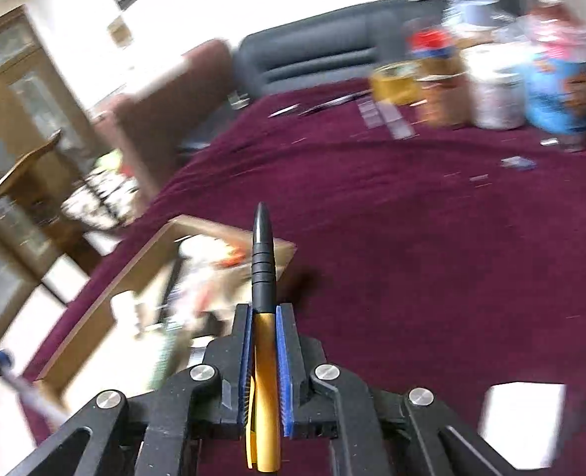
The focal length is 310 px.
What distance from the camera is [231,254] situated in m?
0.329

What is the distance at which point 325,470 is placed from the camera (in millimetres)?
165

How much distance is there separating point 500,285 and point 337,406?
0.219 metres

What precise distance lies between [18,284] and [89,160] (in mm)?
1503

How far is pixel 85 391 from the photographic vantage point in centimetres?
26.7

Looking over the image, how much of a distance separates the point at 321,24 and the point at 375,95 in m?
1.021

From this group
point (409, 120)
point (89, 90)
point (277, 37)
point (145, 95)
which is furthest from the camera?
point (89, 90)

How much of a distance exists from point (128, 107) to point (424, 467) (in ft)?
4.799

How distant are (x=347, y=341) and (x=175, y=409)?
192mm

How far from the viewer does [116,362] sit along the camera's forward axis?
0.944 feet

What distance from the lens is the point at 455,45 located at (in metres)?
0.306

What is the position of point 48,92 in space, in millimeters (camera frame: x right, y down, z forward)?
(-2420, -1490, 2101)

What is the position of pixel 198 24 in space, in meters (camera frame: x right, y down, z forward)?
(-0.576, -1.385, 1.566)

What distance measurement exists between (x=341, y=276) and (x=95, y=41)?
2912mm

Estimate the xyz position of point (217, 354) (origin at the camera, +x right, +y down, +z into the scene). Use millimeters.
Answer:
(-22, 36, 86)

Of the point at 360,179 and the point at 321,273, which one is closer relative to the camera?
the point at 321,273

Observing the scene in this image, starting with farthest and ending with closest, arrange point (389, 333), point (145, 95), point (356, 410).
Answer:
point (145, 95)
point (389, 333)
point (356, 410)

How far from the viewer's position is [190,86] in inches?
55.23

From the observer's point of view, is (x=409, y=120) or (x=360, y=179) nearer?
(x=360, y=179)

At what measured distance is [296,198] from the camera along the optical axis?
0.386 meters

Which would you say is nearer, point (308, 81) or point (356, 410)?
point (356, 410)

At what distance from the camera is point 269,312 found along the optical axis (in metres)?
0.120

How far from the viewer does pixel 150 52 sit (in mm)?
1835
